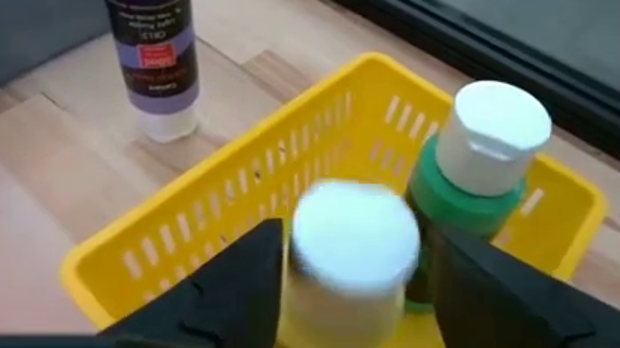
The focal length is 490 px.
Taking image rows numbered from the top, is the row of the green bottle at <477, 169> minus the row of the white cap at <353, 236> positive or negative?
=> negative
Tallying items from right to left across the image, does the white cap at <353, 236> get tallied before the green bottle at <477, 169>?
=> no
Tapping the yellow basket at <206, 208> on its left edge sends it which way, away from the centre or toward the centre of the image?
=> toward the centre
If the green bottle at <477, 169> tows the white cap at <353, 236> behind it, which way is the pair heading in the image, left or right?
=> right
